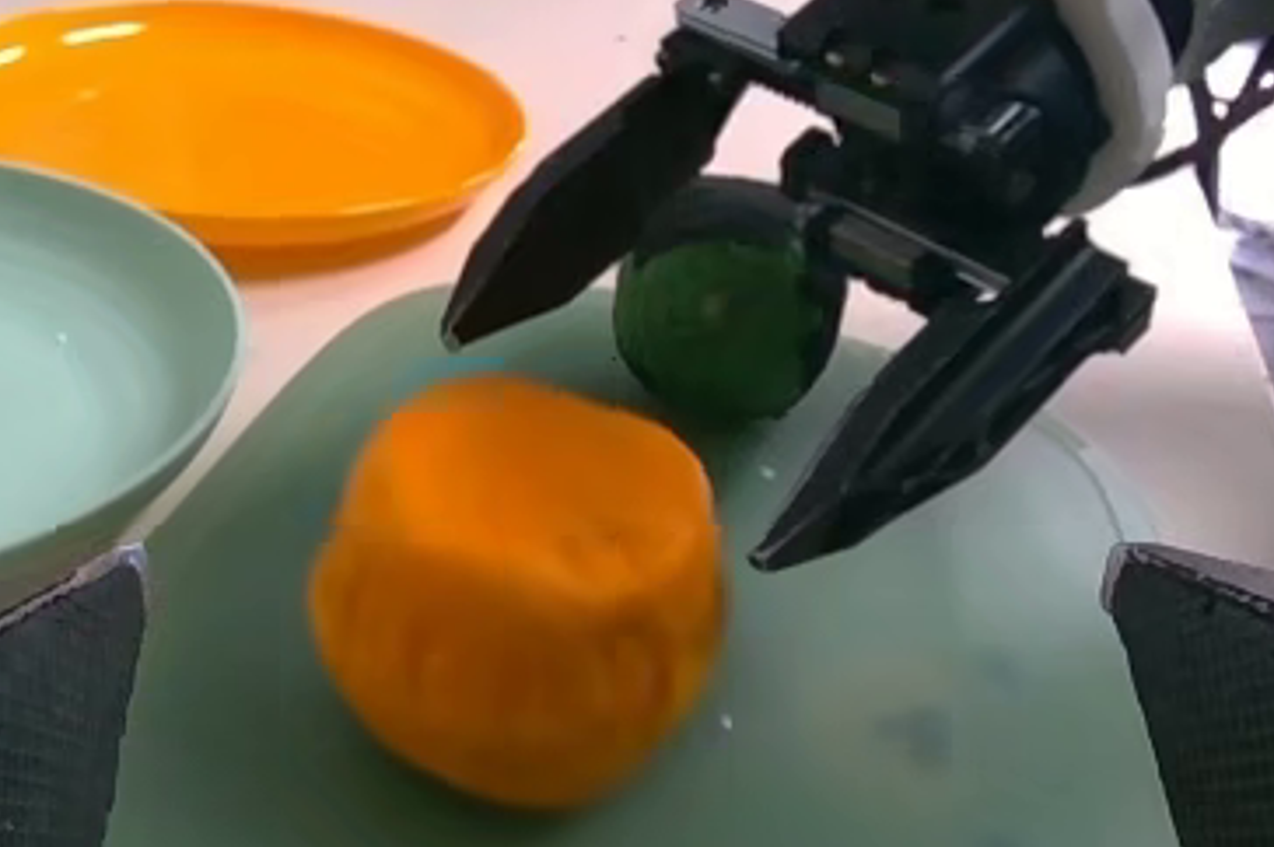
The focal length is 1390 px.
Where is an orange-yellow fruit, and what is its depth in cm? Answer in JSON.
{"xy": [516, 589], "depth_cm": 21.1}
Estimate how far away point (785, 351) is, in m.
0.314
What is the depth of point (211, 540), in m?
0.281
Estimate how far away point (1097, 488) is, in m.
0.337
